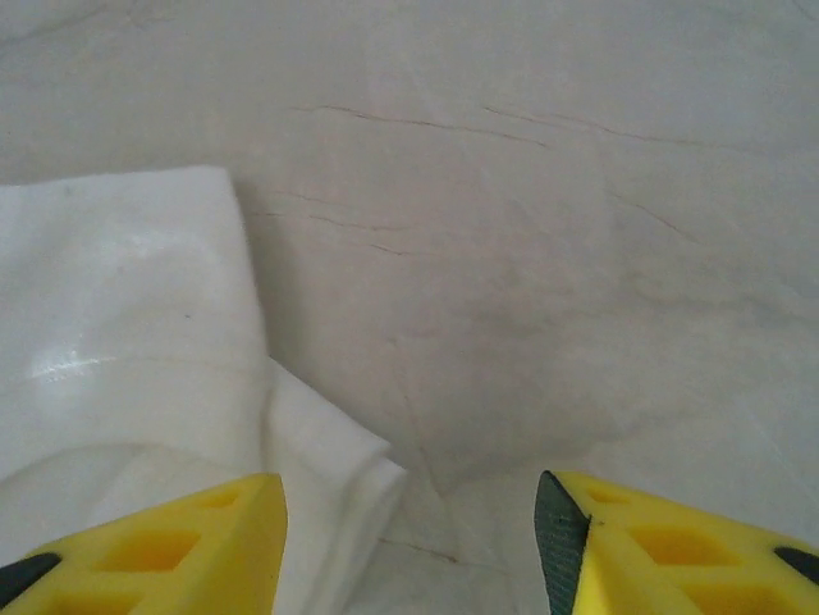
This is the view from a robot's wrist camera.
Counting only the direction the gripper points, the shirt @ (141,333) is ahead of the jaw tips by 1.8 inches.
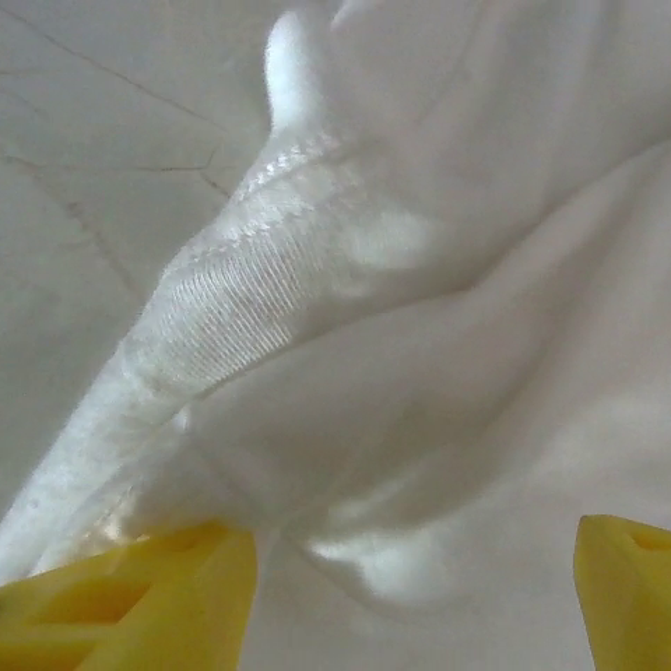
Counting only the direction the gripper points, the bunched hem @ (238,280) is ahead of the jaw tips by 0.6 inches.
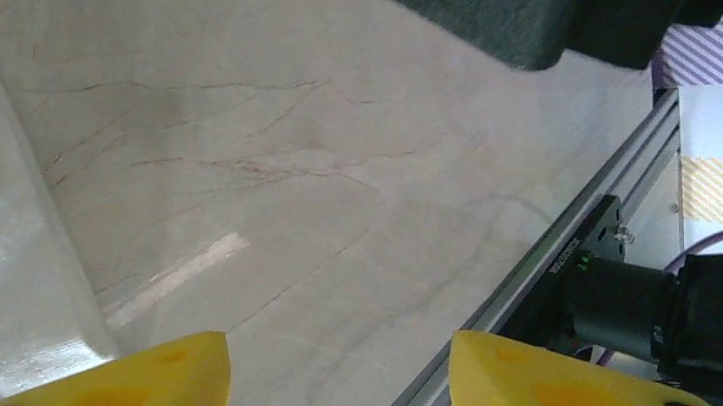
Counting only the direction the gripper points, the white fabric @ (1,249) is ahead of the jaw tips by 1.3 inches.
